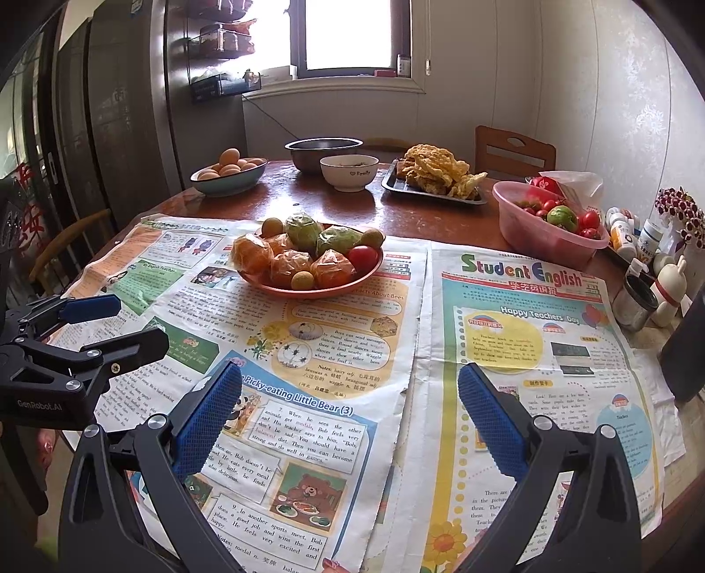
Along the optical axis, the spot at (x=405, y=144) is offset behind the spot at (x=577, y=256) by 88.2 centimetres.
From the look of it, the spot at (x=458, y=188) is 45.1 centimetres from the camera.
The spot at (x=458, y=188) and the spot at (x=486, y=321) sit about 31.4 centimetres from each other.
The z-distance from the camera to the spot at (x=317, y=513) is 11.8 centimetres.
In this image, the depth of the spot at (x=325, y=320) is roughly 24.1 centimetres.
A straight line from the spot at (x=577, y=256) to the spot at (x=141, y=414) would be 51.1 centimetres long.
The distance from the camera to the spot at (x=486, y=321) is 23.8 centimetres.
The Euclidean distance from the spot at (x=325, y=320) to the spot at (x=317, y=513) measures 16.1 centimetres.
